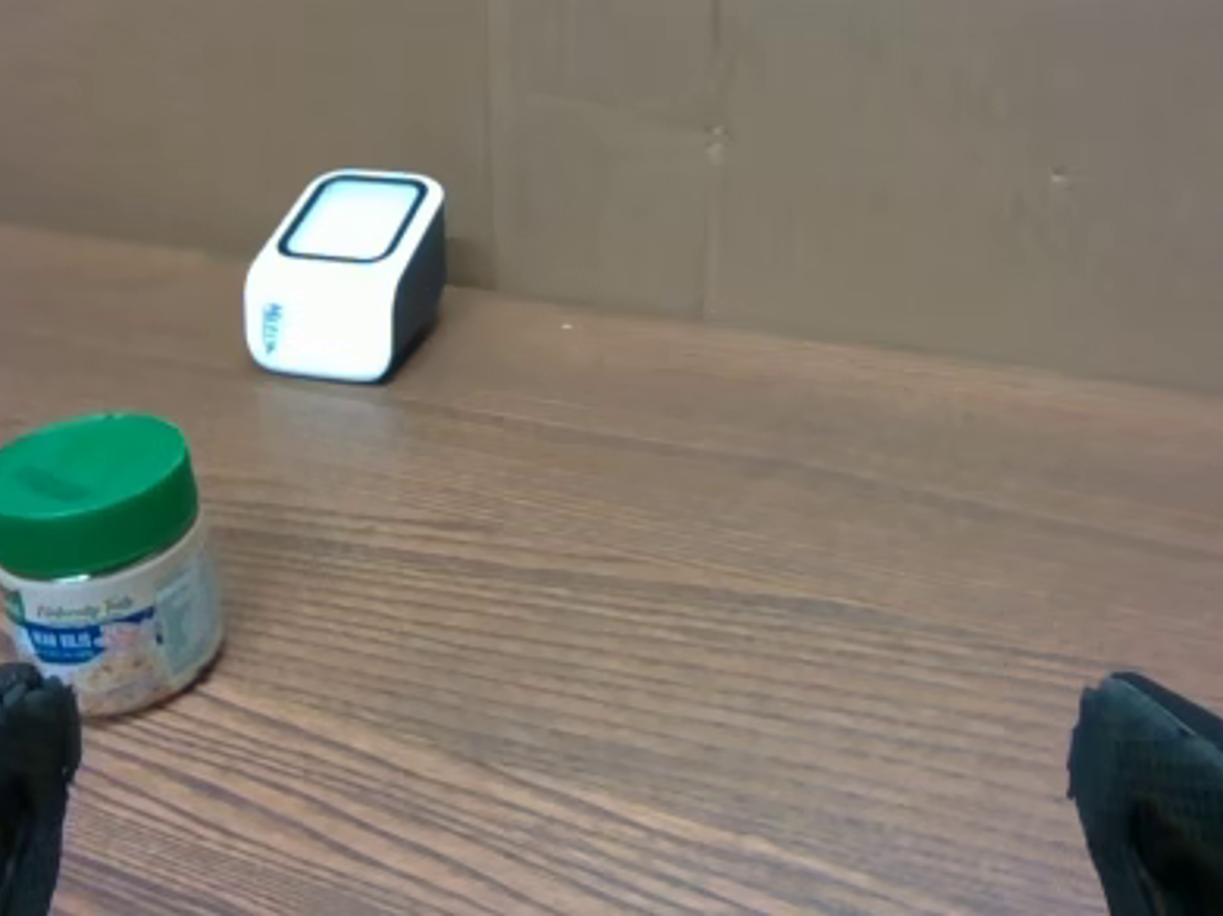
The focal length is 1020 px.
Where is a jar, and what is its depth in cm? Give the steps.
Location: (86, 492)
Endpoints: (68, 424), (139, 709)
Apparent size = √((139 − 68)² + (709 − 424)²) = 294 px
True size ≈ 9.9 cm
Depth = focal length × true size / apparent size = 1020 × 9.9 / 294 = 34.3 cm
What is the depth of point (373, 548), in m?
0.429
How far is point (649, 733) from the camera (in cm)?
33.7
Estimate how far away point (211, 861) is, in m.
0.292
